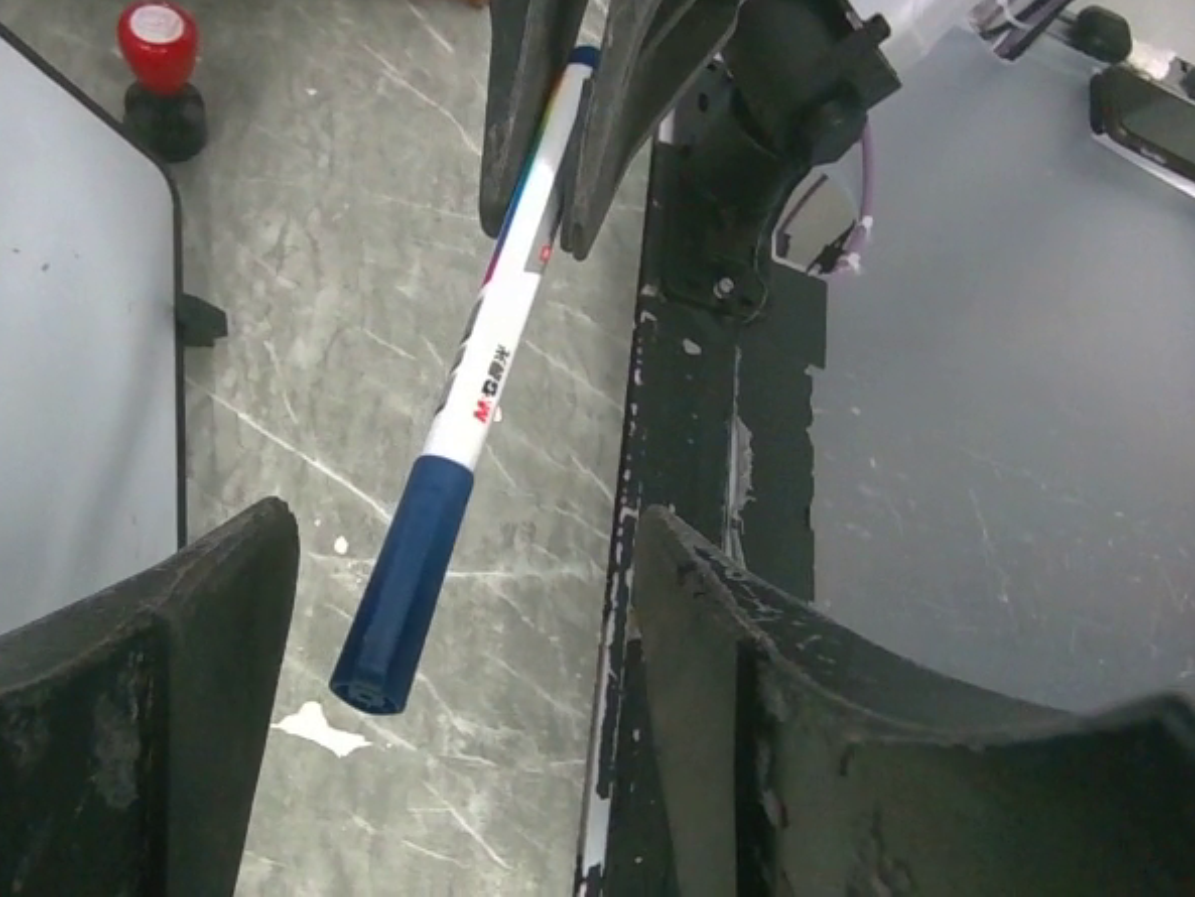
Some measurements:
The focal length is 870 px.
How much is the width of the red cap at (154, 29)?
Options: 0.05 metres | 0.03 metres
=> 0.03 metres
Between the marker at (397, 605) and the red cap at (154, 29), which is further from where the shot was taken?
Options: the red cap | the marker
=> the red cap
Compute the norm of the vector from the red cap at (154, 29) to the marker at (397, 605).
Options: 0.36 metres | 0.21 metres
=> 0.36 metres
